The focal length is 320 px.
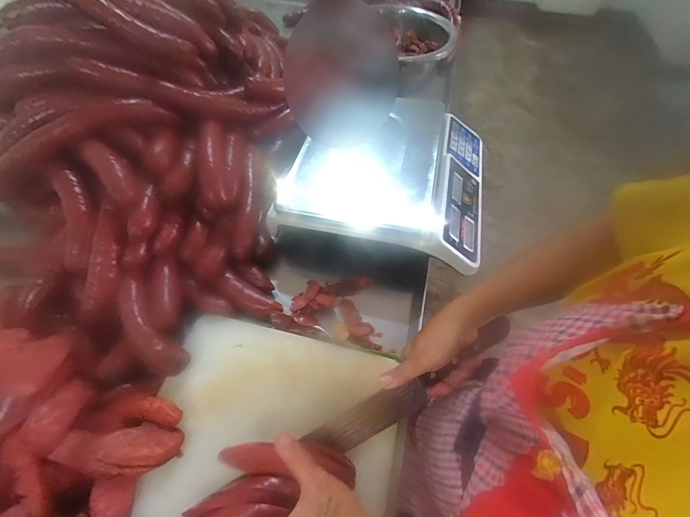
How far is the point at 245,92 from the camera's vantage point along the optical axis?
0.569 m

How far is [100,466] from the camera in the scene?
1.098 ft

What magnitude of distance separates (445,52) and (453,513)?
928 millimetres

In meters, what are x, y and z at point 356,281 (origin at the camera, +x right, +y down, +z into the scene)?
(0.019, 0.036, 0.511)

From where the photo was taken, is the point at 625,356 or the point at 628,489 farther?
the point at 625,356

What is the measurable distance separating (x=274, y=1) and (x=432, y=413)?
1.580 meters

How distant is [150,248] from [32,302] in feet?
0.528

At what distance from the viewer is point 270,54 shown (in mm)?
702

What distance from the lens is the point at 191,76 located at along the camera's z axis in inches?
21.28

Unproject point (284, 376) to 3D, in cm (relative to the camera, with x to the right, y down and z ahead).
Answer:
(-7.7, 15.0, 40.6)

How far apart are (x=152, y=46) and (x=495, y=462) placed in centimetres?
68.4

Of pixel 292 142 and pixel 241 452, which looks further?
pixel 292 142

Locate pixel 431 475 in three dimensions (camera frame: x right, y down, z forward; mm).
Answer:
(96, 241, 357)

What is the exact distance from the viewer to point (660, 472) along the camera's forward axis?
0.155 m

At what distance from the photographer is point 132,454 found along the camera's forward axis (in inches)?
13.47

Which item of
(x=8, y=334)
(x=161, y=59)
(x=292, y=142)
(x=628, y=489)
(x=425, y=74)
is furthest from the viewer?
(x=425, y=74)

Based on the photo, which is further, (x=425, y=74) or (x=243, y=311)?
(x=425, y=74)

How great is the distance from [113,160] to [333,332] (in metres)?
0.378

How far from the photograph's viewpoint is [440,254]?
0.466 meters

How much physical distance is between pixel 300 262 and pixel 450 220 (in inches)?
11.32

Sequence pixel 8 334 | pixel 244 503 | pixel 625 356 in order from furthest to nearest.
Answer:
pixel 8 334, pixel 244 503, pixel 625 356

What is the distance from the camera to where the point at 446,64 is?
884 mm

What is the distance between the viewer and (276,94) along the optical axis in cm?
58.1
